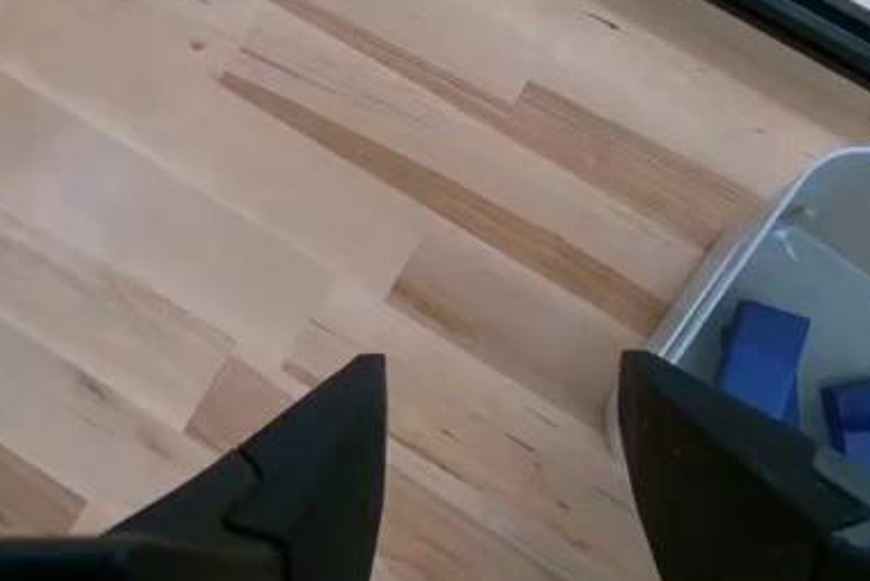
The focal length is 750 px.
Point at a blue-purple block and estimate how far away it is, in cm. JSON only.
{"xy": [765, 331], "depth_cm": 28.4}
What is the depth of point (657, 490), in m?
0.090
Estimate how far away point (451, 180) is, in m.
0.324
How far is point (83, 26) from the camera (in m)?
0.334
